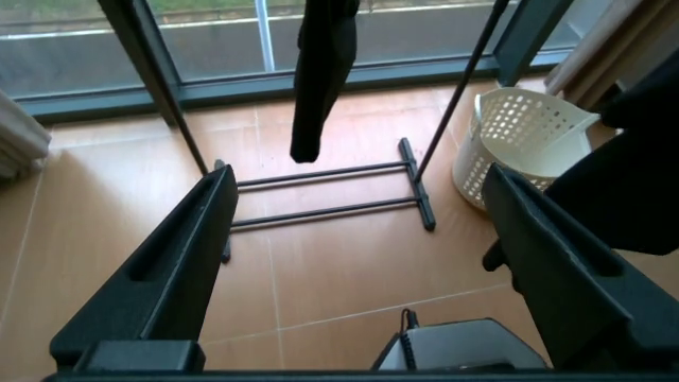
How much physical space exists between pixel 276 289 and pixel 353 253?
0.29m

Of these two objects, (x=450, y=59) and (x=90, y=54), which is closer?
(x=90, y=54)

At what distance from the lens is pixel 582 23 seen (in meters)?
1.59

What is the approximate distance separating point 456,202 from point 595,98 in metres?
0.83

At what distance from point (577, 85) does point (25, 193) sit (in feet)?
7.32

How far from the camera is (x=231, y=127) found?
1.45 meters

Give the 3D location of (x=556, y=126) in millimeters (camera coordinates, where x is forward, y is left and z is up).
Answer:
(1190, -767, 229)

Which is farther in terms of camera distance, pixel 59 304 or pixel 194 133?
pixel 194 133

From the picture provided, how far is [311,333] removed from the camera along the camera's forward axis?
1074 mm

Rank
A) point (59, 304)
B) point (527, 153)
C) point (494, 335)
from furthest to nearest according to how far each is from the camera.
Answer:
point (527, 153)
point (59, 304)
point (494, 335)

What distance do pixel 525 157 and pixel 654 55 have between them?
0.65m

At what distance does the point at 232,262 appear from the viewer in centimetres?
117.3

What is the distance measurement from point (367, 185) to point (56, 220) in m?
1.13

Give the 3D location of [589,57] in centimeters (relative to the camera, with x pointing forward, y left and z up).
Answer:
(132.3, -98.3, 52.4)

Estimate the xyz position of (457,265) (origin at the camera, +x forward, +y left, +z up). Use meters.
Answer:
(1.197, -0.422, -0.256)

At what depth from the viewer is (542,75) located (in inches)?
65.64

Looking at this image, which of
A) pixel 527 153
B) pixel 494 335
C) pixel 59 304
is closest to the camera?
pixel 494 335

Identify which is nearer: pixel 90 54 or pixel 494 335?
pixel 494 335

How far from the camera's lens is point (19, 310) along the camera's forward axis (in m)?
1.06

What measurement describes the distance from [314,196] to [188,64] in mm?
771

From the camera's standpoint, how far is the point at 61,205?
124.1 centimetres

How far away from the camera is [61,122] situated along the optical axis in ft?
4.66

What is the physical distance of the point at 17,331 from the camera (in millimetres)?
1028
